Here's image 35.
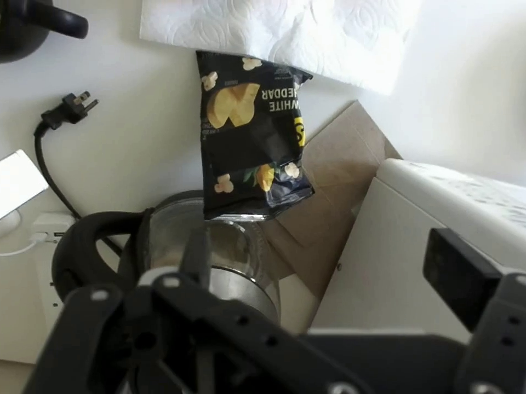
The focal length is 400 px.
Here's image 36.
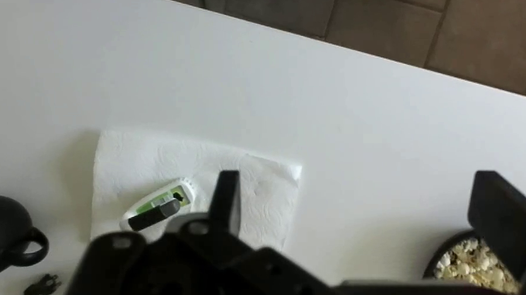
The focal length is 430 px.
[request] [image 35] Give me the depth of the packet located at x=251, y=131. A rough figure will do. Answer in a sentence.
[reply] Looking through the camera, the packet located at x=251, y=131 is about 38 cm away.
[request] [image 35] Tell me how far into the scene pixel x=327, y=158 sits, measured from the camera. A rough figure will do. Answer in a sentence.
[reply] The camera sees pixel x=327, y=158 at a depth of 48 cm.
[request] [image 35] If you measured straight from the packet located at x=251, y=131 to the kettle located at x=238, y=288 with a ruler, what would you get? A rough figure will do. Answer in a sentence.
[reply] Measured point to point, the packet located at x=251, y=131 and the kettle located at x=238, y=288 are 15 cm apart.
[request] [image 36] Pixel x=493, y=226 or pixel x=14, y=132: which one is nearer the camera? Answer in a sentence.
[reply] Of pixel x=14, y=132 and pixel x=493, y=226, the one nearer the lens is pixel x=493, y=226.
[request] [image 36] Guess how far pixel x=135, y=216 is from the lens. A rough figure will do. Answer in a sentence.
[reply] In camera coordinates, pixel x=135, y=216 has a depth of 55 cm.
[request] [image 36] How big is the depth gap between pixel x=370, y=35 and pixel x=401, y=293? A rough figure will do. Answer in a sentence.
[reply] Behind pixel x=401, y=293, at a greater camera distance, sits pixel x=370, y=35, by 114 cm.
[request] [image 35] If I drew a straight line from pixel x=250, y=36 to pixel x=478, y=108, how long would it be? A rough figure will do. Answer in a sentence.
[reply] The direct distance between pixel x=250, y=36 and pixel x=478, y=108 works out to 29 cm.
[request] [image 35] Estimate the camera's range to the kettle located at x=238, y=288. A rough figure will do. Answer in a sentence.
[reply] The image puts the kettle located at x=238, y=288 at a depth of 32 cm.
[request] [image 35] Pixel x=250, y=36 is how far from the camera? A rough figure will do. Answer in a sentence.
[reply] Pixel x=250, y=36 has a depth from the camera of 40 cm.
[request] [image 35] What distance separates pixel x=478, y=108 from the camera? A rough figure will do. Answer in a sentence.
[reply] From the look of it, pixel x=478, y=108 is 49 cm from the camera.
